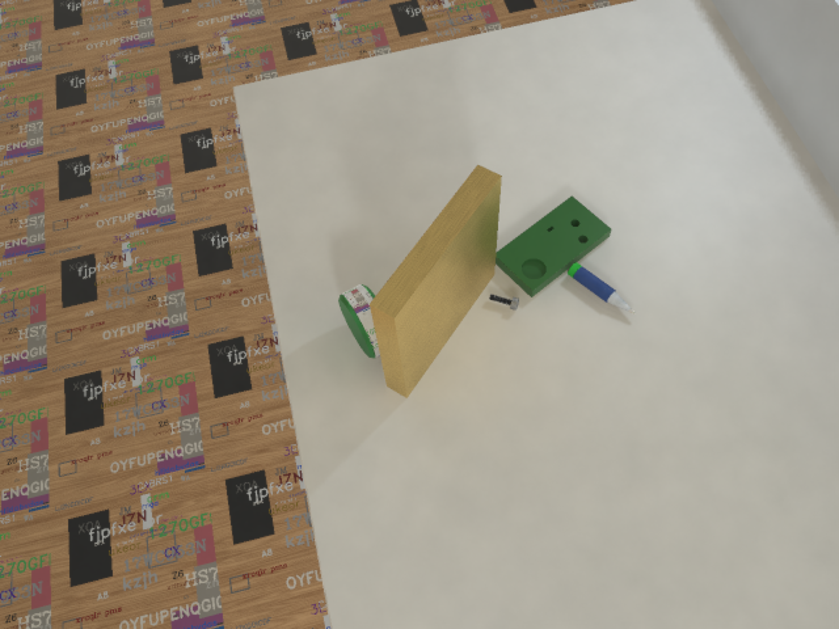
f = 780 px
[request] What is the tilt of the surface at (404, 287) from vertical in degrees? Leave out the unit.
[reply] 90
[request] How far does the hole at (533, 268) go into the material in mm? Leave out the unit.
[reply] 7
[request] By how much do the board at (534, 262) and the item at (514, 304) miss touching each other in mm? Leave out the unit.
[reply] 16
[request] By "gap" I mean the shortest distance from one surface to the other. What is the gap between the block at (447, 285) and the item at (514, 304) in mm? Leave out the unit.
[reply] 13
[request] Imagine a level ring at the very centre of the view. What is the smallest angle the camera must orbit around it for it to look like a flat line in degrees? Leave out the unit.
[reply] 61
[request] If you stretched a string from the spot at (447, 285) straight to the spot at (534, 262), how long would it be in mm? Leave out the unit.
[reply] 189
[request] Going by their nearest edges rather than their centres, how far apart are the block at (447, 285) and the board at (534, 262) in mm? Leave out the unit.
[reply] 12
